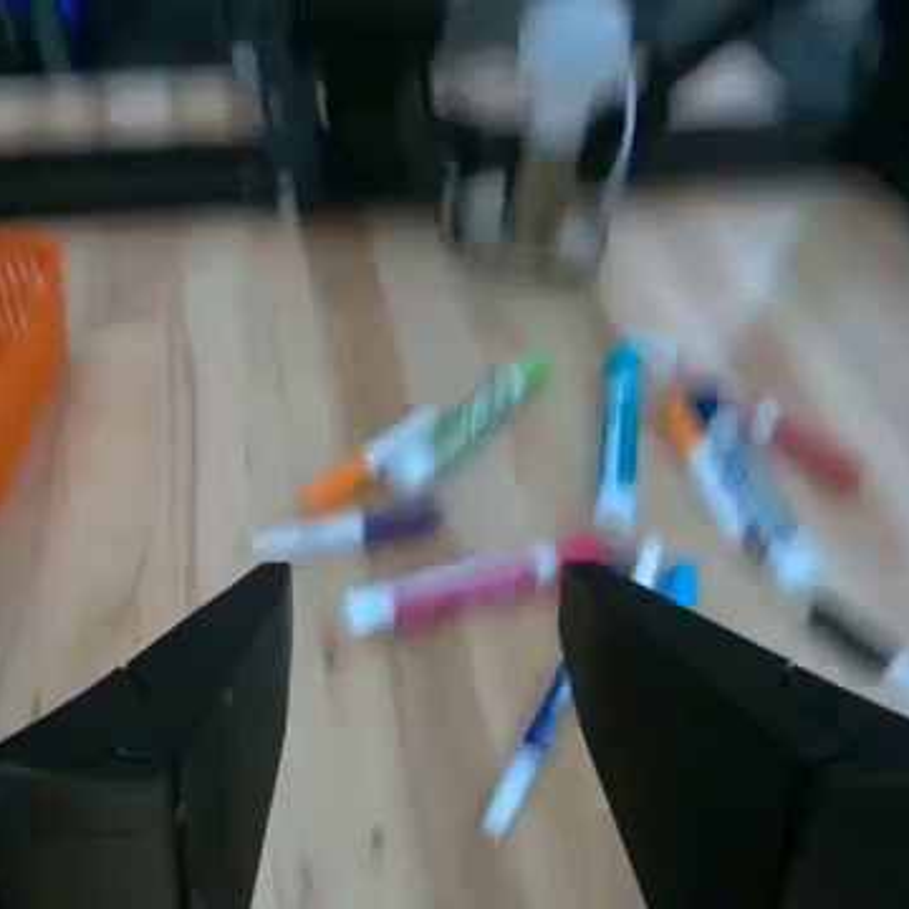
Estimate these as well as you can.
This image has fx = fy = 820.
Q: Which is nearer to the fingers' tips: the green marker at (513, 382) or the pink marker at (407, 604)?
A: the pink marker
Q: Could you work out how far sideways the hand must move to line up with the light-blue-capped marker at (624, 364), in inches?
A: right: 5.1 inches
Q: How far forward is the light-blue-capped marker at (624, 364), measured from the fingertips along where the gripper points, in inches?
A: around 12.9 inches
